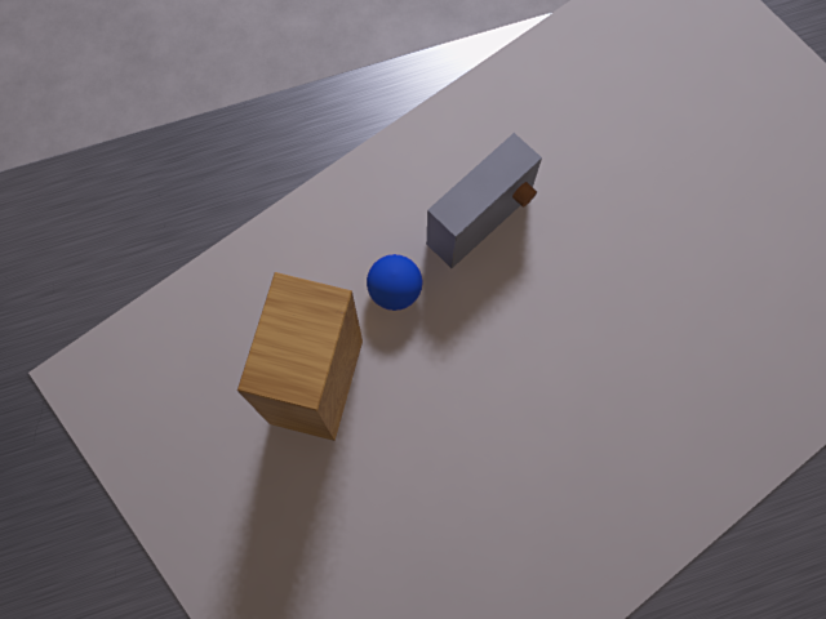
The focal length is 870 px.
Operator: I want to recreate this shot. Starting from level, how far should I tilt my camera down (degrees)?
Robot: 73°
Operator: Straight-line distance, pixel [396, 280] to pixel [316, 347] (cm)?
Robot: 12.2 centimetres
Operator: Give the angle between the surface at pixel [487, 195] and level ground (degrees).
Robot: 1°
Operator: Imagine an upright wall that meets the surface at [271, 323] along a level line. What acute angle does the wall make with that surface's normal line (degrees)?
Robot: 0°
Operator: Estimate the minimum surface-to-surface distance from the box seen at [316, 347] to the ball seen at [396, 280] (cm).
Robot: 2.6 centimetres
